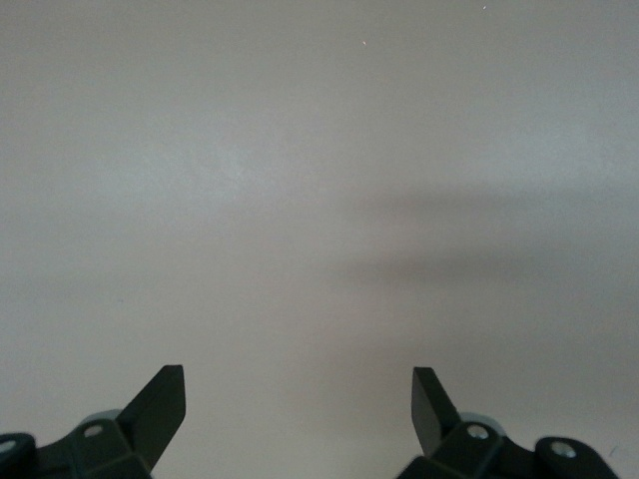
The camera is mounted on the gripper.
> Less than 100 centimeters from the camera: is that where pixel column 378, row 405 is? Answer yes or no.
yes
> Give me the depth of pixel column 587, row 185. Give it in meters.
0.501 meters
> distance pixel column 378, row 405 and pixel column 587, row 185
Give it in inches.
16.3 inches
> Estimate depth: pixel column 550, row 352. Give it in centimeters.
54.2 centimeters
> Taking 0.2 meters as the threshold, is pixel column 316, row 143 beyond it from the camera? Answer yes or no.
yes
